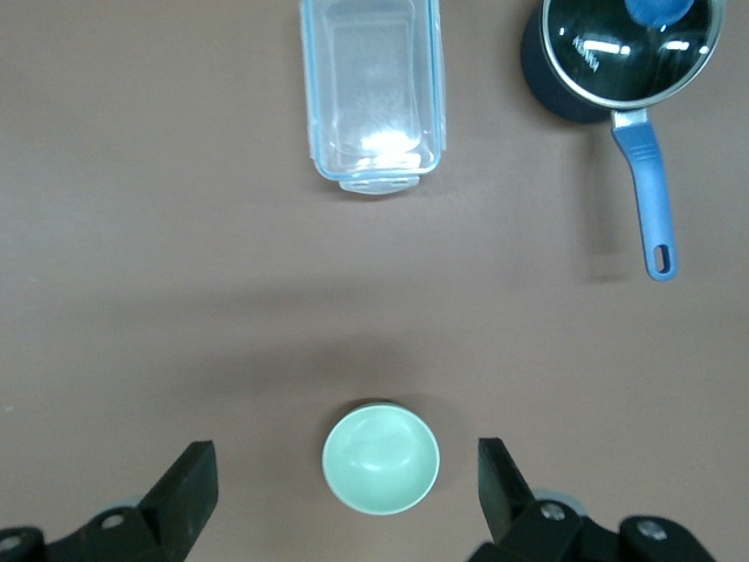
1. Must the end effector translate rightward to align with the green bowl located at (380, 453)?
Yes
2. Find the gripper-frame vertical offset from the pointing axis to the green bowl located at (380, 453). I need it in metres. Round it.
0.20 down
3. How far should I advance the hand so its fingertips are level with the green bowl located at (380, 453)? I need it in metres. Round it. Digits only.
0.38
